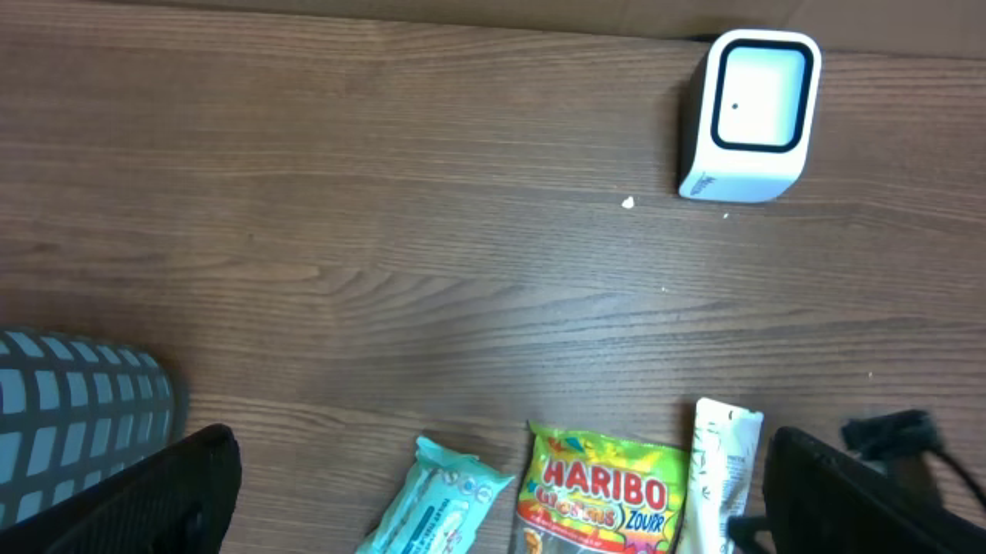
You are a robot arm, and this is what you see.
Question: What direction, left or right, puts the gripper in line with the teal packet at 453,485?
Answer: I'm going with left.

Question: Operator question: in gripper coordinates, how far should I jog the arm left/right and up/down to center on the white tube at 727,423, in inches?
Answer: It's 7.4 inches to the right and 8.3 inches down in the gripper's frame.

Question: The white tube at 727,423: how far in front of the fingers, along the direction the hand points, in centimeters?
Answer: About 23.8 centimeters, forward only.

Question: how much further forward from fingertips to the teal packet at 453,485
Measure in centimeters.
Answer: Roughly 21.1 centimeters.

